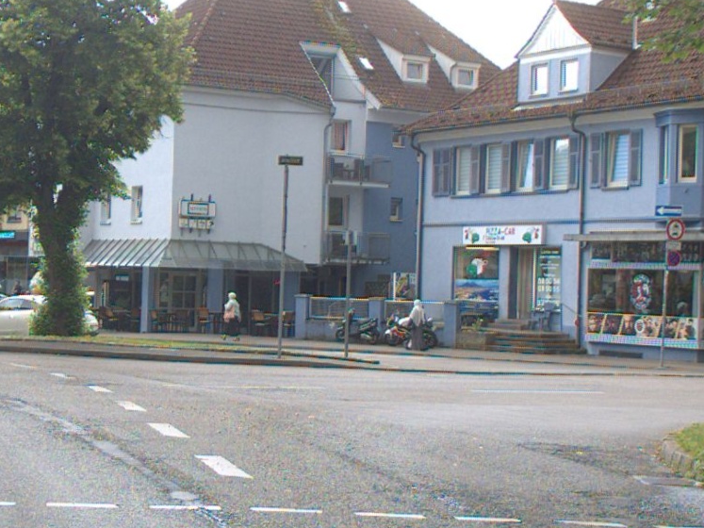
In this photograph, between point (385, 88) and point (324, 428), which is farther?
point (385, 88)

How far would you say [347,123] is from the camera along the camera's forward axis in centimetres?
6122

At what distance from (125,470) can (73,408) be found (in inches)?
240

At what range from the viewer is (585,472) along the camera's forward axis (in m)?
14.0

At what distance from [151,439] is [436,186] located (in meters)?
40.9

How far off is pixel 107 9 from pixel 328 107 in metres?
25.1

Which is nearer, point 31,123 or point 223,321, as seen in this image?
point 31,123

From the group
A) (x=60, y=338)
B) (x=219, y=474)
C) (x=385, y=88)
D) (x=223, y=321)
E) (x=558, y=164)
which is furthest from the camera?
(x=385, y=88)

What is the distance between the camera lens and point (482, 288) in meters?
53.0

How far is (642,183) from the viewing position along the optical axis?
154ft

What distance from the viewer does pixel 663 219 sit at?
46131mm

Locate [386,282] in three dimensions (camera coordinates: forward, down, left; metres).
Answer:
(60.30, 0.69, -1.34)

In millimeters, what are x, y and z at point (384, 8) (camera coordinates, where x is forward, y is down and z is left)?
(66940, -10570, -1386)

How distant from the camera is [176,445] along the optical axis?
14088mm

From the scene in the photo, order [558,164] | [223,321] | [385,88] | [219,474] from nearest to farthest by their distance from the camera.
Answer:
[219,474]
[558,164]
[223,321]
[385,88]

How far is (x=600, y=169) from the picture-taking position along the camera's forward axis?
4842cm

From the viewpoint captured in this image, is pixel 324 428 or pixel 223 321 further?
pixel 223 321

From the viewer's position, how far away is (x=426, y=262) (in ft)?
182

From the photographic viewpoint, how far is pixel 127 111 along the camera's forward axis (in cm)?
3936

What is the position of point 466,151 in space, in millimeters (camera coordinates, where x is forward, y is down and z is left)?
(54214, -3751, -3984)

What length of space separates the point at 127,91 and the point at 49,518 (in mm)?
29681

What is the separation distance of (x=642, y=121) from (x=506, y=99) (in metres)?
7.38

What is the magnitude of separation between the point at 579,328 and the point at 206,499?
39.2 m
